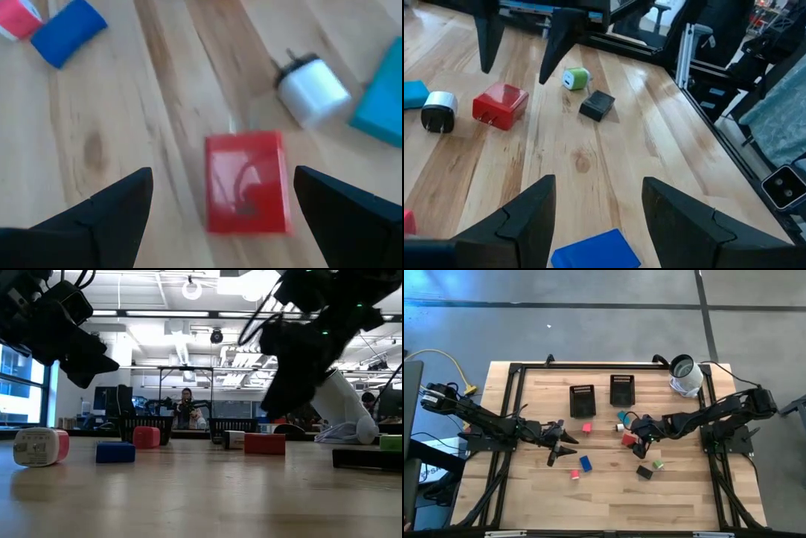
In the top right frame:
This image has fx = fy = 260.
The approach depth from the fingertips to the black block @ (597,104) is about 28 cm.
